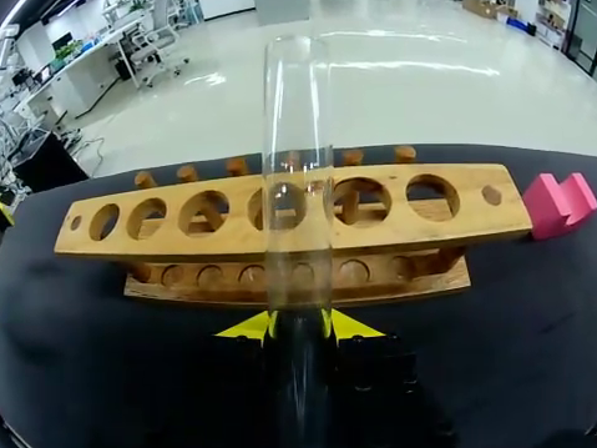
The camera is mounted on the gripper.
Seen from the camera, pixel x=116, y=281 lies at a depth of 7 inches.
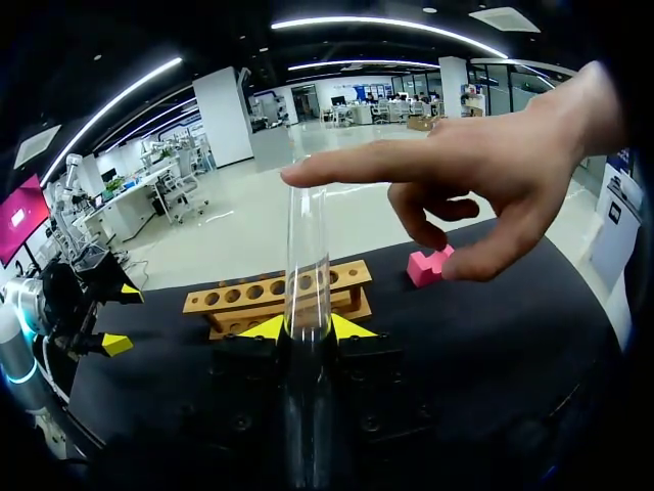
Seen from the camera, pixel x=335, y=61 lies at a depth of 176 inches.
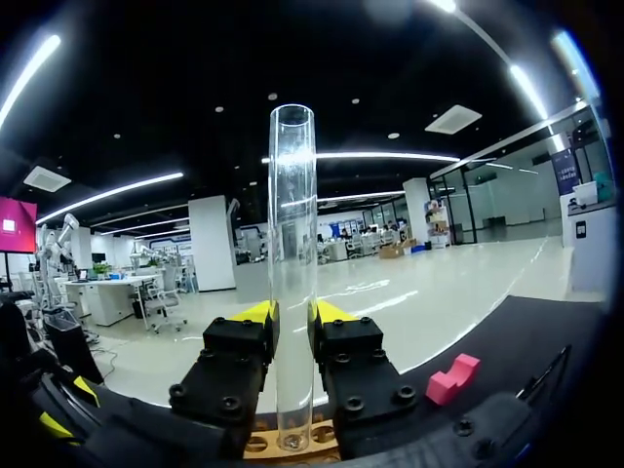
Seen from the camera, pixel x=307, y=225 lies at a depth of 4 inches.
